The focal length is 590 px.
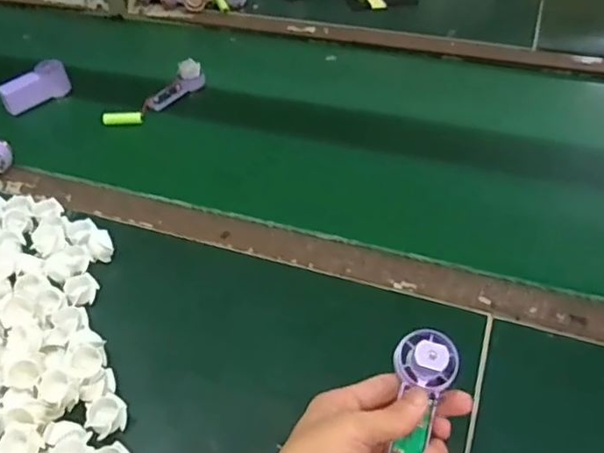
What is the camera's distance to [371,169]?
0.835m

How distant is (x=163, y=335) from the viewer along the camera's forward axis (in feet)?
1.870

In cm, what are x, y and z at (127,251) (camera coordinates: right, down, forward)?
(-17.3, 2.5, 58.4)

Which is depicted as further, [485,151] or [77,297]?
[485,151]

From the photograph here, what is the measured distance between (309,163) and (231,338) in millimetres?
335

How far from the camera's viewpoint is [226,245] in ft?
1.947

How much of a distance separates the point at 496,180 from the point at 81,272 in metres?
0.539

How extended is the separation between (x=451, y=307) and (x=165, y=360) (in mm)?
269

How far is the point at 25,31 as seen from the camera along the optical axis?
99.3 centimetres

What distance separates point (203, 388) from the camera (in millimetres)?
549

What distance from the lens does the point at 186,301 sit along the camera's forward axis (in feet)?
1.894

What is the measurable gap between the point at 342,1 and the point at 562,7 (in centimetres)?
42.4

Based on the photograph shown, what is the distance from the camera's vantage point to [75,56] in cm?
90.8

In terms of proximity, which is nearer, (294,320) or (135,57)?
(294,320)

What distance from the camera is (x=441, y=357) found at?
38.0 cm

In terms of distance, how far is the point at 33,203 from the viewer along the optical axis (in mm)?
623

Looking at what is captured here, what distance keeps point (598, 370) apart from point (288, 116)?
49.8cm

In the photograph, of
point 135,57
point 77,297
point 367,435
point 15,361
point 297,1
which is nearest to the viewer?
point 367,435

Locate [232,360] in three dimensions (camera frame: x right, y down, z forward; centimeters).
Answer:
(-6.5, 12.6, 55.8)

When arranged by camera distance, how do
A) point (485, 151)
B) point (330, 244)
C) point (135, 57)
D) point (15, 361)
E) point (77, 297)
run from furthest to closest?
point (135, 57) → point (485, 151) → point (330, 244) → point (77, 297) → point (15, 361)

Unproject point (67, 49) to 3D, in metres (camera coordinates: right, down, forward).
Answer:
(-0.378, -0.284, 0.933)

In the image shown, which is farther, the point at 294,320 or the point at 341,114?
the point at 341,114

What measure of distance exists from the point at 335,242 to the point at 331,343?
108 mm
